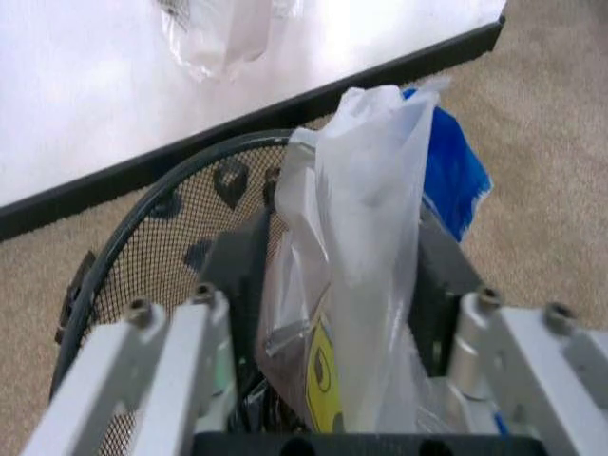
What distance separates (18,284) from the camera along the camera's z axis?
0.464 meters

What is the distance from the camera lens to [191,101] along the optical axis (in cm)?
46.0

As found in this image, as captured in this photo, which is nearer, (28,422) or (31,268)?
(28,422)

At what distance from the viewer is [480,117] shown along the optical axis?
0.582 m

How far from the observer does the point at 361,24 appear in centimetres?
48.7

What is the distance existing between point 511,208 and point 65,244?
724mm

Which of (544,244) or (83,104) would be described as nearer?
(83,104)

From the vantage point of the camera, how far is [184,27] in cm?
33.9

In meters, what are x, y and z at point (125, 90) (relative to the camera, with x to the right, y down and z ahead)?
(-0.240, -0.140, 0.413)

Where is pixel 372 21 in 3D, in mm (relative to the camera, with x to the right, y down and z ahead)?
(110, -249, 491)

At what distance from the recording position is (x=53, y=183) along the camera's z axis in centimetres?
46.3

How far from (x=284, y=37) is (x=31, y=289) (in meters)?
0.474

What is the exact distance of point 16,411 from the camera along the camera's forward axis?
39.9cm

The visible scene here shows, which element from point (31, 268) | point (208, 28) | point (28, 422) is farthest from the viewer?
point (31, 268)

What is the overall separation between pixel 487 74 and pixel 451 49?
0.302 feet

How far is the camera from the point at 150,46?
15.30 inches

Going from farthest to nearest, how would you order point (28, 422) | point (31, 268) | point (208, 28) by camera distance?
point (31, 268) → point (28, 422) → point (208, 28)

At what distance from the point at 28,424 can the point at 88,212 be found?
9.35 inches

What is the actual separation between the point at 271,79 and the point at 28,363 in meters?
0.462

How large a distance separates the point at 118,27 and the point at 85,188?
216 millimetres

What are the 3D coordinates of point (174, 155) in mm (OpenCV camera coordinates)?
(-213, -91, 505)

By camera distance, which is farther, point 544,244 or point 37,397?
point 544,244

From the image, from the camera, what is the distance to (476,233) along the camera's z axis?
1.605 ft
